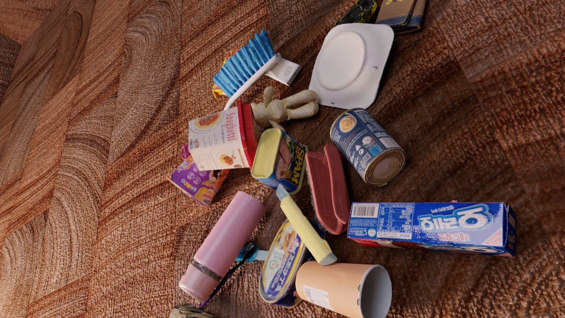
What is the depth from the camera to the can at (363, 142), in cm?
63.7
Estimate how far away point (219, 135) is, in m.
0.723
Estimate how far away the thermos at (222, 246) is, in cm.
73.9
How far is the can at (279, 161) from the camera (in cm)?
73.7
